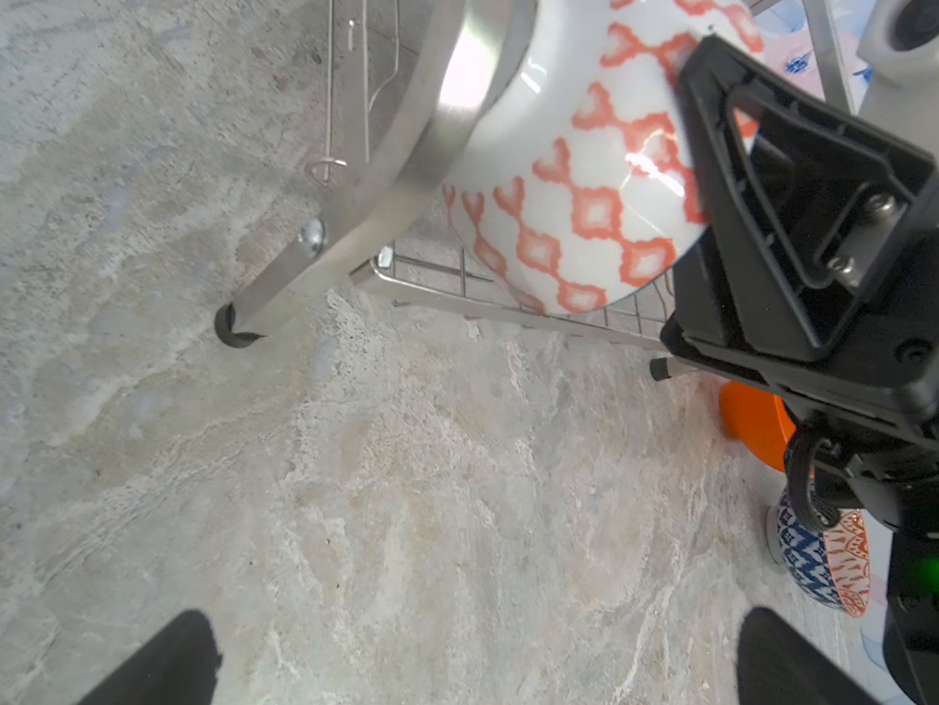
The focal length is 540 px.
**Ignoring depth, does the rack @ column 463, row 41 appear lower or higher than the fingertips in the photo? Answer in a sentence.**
The rack @ column 463, row 41 is higher in the photo.

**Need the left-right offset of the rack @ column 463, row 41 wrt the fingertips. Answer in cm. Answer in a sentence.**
I need to move sideways to line up with the rack @ column 463, row 41, and the move is 0.3 cm left.

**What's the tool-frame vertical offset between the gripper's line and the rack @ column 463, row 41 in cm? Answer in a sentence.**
In the tool frame, the rack @ column 463, row 41's up/down displacement from the approach line is 8.6 cm up.

